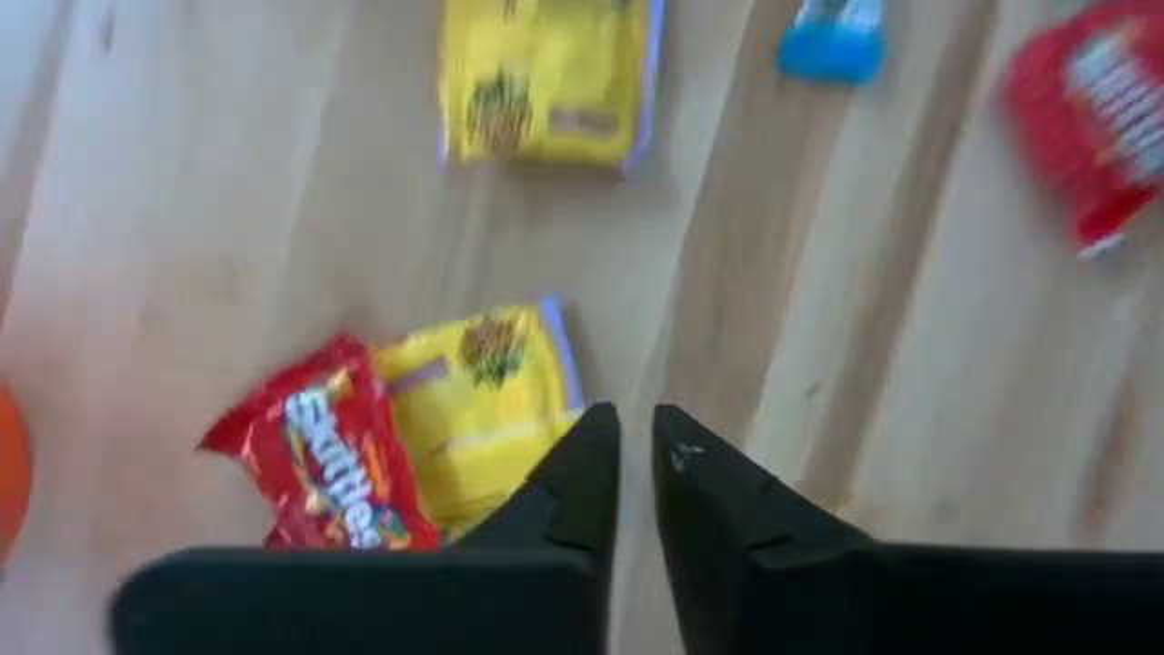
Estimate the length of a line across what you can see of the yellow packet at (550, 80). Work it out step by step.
Actual size ≈ 7.2 cm
Edge pixels: (441, 76), (653, 84)
Size in the image = √((653 − 441)² + (84 − 76)²) = 212 px
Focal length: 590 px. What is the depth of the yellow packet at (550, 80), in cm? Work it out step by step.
Depth = focal length × actual size ÷ size in the image = 590 × 7.2 ÷ 212 = 20.0 cm
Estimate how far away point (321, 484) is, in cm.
19.3
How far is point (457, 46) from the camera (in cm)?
18.7
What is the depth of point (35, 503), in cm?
20.8
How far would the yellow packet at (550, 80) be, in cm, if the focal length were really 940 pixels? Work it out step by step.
Depth = focal length × actual size ÷ size in the image = 940 × 7.2 ÷ 212 = 31.9 cm
